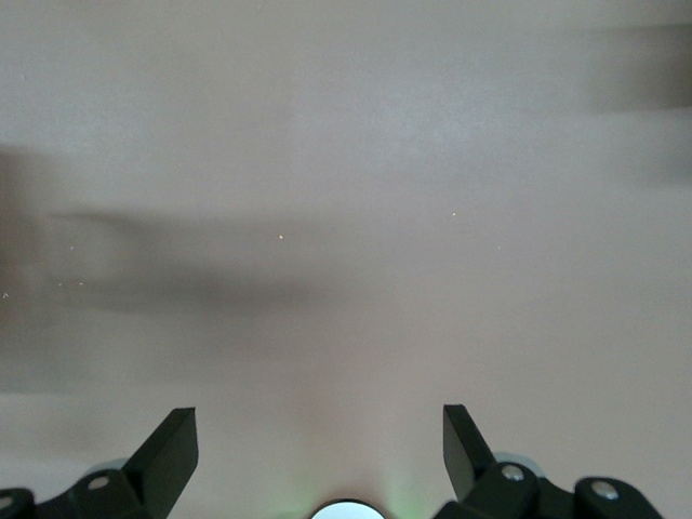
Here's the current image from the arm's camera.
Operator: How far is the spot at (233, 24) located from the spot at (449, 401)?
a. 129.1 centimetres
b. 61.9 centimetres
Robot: b
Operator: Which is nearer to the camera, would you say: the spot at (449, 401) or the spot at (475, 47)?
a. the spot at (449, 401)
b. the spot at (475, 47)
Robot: b
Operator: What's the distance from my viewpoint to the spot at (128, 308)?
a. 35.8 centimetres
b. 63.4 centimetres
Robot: b
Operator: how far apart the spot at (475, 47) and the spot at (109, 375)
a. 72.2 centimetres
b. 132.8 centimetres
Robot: a
